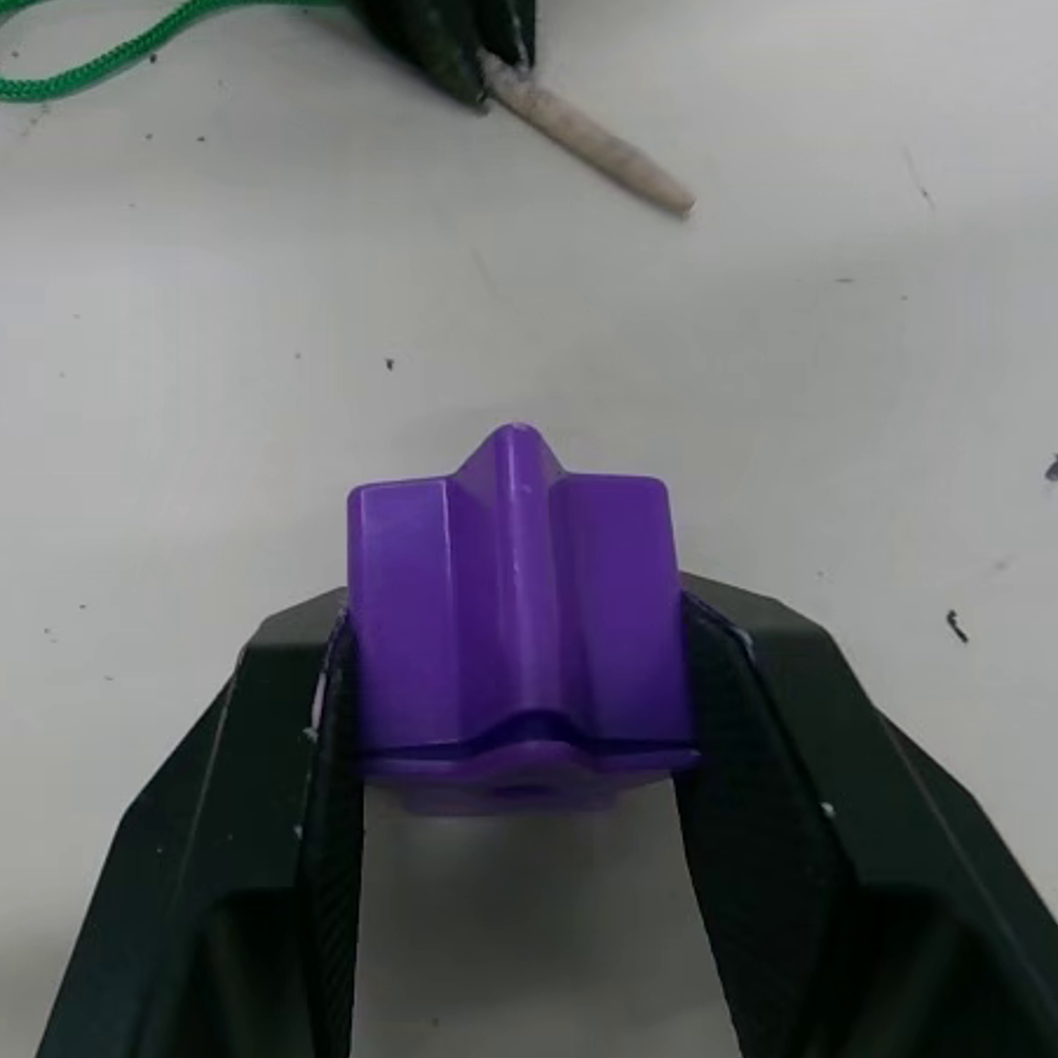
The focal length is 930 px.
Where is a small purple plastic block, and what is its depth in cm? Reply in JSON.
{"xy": [510, 582], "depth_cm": 7.9}
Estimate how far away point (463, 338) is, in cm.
12.8
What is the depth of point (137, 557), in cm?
11.6
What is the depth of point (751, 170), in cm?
13.9
